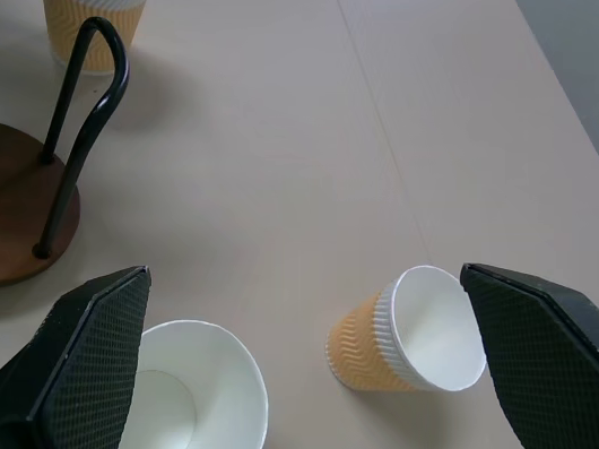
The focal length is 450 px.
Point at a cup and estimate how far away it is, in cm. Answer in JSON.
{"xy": [411, 339], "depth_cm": 30.5}
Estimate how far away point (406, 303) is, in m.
0.286
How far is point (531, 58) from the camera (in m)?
0.657
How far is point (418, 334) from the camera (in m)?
0.302
